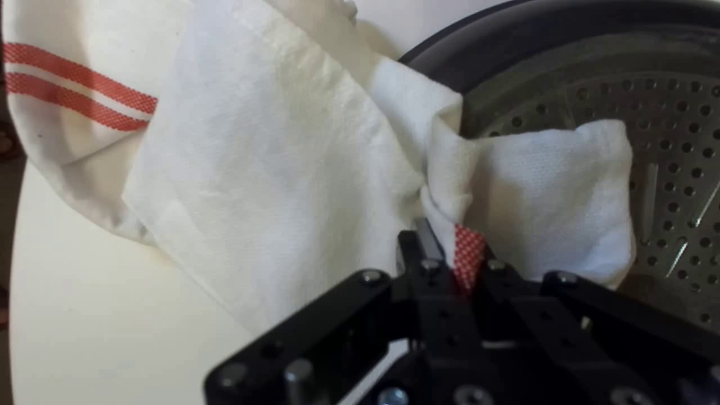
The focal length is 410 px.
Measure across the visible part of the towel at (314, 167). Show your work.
Actual size ≈ 28.7 cm
Opposite edges: (38, 167), (629, 167)
Apparent size = 629 − 38 = 591 px
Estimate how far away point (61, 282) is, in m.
0.258
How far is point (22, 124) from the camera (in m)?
0.213
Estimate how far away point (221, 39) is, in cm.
16.7
